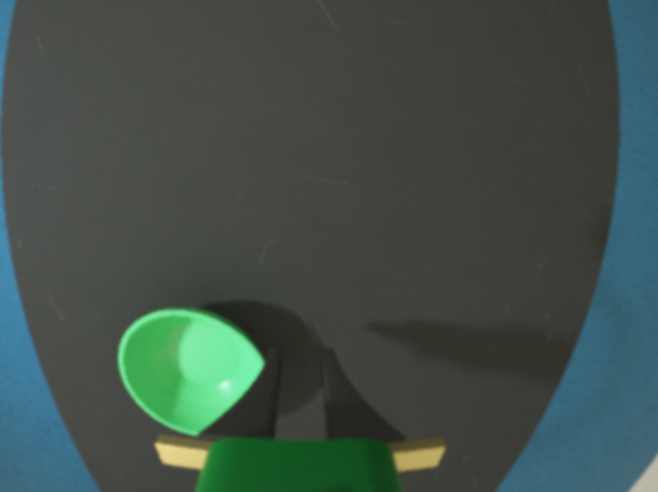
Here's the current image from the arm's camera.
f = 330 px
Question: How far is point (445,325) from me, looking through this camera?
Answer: 9.7 inches

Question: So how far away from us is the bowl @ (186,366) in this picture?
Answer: 9.2 inches

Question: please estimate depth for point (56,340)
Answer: 8.7 inches

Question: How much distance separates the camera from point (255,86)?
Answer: 7.5 inches

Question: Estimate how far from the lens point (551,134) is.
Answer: 8.4 inches

